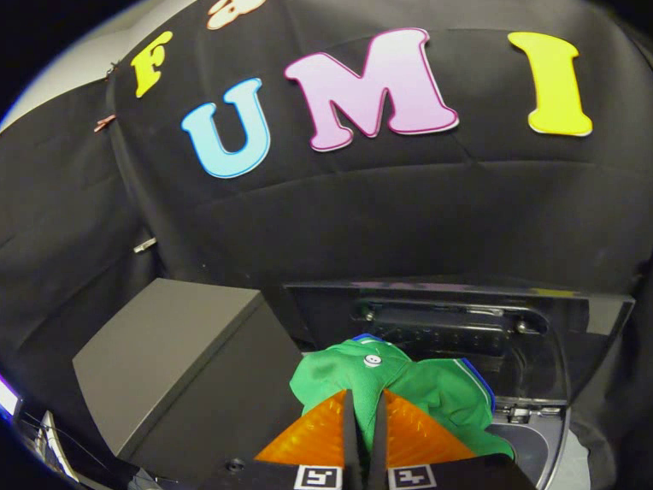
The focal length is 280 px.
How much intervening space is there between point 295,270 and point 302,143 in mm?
477

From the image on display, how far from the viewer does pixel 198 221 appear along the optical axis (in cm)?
98.1

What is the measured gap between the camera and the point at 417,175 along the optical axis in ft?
2.03

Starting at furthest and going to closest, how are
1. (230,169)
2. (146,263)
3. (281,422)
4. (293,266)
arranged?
(146,263) > (293,266) > (230,169) > (281,422)

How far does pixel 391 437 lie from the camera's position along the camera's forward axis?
0.269 ft

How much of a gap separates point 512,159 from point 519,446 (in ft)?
2.07

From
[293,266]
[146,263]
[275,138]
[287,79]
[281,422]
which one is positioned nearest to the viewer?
[281,422]

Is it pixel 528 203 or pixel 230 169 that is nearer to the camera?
pixel 528 203

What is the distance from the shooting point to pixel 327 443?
0.08m

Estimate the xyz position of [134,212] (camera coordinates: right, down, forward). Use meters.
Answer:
(-0.841, -0.191, 1.002)

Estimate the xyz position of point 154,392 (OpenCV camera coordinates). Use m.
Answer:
(-0.203, 0.175, 0.226)

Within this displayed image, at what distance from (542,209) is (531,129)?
226 millimetres

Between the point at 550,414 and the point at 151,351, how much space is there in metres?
0.54

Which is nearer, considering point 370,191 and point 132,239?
point 370,191

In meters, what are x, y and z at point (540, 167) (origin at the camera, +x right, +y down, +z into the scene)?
(0.463, -0.223, 0.471)

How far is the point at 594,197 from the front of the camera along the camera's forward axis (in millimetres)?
427

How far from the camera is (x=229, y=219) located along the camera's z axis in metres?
0.92

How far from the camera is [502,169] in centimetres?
52.0

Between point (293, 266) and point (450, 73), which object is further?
point (293, 266)

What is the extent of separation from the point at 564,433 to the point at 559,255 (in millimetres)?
547

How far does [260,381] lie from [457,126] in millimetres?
660

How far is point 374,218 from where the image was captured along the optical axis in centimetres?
72.8

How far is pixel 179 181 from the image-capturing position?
90.0cm
